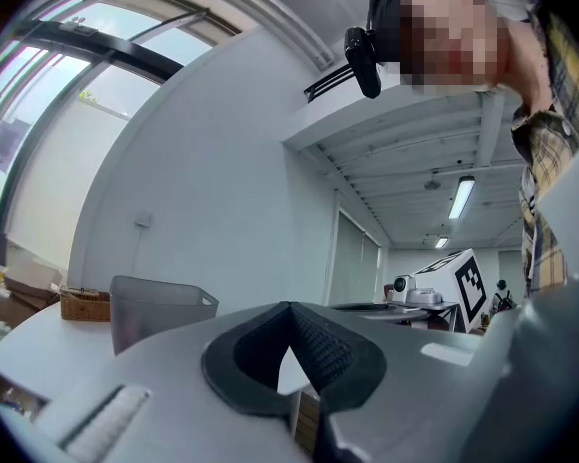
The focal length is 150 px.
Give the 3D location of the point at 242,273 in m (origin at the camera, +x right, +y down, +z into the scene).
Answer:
(-0.347, 0.311, 1.064)

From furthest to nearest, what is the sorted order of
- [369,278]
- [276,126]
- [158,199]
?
[369,278], [276,126], [158,199]

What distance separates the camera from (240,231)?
1081 millimetres

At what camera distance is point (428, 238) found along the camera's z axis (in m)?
3.338

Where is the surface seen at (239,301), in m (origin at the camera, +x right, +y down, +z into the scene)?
(-0.367, 0.517, 1.021)

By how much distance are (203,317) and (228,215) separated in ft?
2.426

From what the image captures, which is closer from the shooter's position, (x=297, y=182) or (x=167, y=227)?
(x=167, y=227)

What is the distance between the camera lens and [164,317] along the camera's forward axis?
318 mm

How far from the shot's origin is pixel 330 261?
1903 millimetres

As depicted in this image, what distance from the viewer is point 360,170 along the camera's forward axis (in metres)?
1.972

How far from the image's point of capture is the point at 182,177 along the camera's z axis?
804 millimetres

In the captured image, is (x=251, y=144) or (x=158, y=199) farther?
(x=251, y=144)

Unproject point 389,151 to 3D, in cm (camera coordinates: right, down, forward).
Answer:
(121.0, -96.8, 150.7)

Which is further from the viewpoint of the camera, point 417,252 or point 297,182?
point 417,252

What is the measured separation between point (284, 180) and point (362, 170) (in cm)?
126.5

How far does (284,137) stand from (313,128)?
35.6 centimetres

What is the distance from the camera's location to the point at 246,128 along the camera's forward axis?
1.154 m

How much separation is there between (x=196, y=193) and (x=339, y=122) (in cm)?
127.3

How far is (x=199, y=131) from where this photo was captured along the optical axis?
87.0 centimetres

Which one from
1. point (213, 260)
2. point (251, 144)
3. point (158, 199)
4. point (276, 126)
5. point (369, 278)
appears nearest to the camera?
point (158, 199)

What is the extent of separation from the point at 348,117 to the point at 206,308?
1559 mm

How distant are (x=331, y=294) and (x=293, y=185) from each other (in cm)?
173.2

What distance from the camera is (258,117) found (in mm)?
1247
